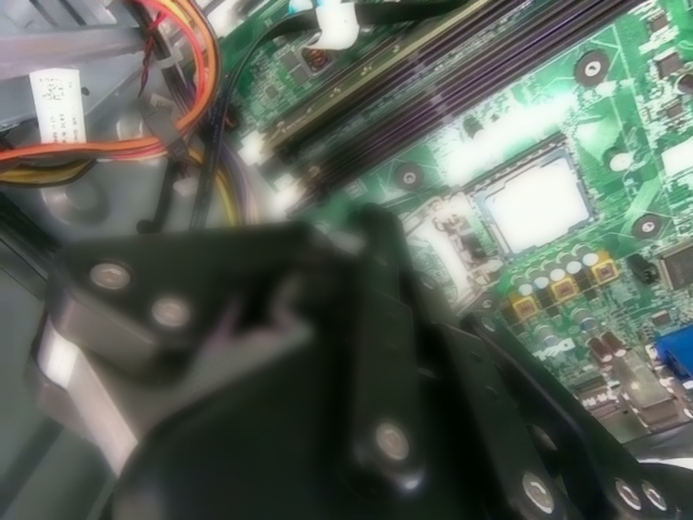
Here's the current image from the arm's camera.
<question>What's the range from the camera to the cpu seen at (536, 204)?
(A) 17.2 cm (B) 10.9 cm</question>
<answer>(A)</answer>
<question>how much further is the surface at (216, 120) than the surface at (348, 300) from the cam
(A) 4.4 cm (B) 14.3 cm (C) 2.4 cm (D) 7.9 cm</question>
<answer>(A)</answer>
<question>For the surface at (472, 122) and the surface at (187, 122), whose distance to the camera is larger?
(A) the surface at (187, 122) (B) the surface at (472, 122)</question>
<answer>(B)</answer>
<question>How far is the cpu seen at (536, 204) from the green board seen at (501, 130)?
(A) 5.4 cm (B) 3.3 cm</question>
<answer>(B)</answer>
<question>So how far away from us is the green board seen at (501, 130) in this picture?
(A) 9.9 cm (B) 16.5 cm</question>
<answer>(B)</answer>
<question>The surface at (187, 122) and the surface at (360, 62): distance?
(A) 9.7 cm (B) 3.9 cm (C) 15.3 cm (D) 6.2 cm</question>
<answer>(D)</answer>
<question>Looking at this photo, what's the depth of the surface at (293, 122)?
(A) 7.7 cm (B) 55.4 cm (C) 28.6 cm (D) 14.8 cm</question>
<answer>(D)</answer>
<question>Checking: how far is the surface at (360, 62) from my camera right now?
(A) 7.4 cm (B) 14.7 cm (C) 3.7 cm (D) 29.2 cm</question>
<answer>(B)</answer>
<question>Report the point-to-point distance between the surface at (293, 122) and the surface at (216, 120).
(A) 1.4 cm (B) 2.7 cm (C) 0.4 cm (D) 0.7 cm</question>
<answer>(B)</answer>
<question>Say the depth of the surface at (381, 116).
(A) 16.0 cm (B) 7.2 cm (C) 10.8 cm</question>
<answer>(A)</answer>
